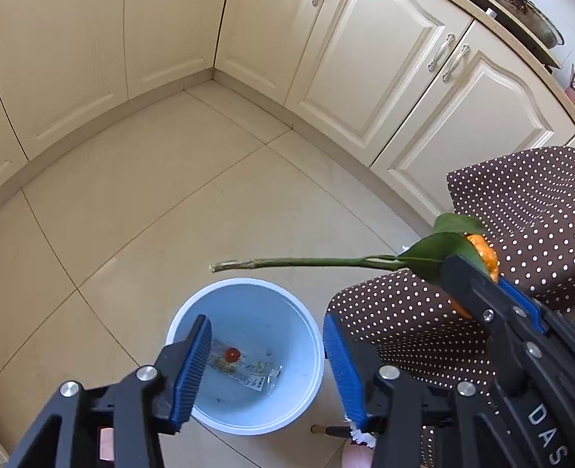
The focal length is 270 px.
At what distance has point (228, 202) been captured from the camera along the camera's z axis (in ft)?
2.729

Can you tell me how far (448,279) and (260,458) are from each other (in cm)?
67.4

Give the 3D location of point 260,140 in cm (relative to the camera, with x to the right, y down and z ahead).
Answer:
(-9.9, -36.0, 101.0)

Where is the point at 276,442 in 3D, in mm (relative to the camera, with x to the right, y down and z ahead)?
(-17, 513, 534)

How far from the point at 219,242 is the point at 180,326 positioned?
1.310 ft

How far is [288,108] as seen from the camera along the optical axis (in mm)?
1022

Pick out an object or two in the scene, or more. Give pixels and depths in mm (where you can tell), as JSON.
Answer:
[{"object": "tiled floor", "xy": [157, 203], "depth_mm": 755}, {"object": "clear wrapper", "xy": [259, 376]}, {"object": "small red-orange scrap", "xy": [233, 354], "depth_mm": 595}]

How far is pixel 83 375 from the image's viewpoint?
0.462m

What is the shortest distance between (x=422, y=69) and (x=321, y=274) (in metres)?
0.699

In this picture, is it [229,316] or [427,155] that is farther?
[427,155]

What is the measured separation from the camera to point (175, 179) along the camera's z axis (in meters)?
0.813

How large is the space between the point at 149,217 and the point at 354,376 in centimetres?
78.0

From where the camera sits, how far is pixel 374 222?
0.981 m

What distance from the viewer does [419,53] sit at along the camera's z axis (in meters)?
0.593

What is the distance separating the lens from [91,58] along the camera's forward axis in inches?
21.60

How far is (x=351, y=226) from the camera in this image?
93.8 cm

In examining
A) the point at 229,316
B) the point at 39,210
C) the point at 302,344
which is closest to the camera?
the point at 302,344

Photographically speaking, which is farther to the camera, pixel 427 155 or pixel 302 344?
pixel 427 155
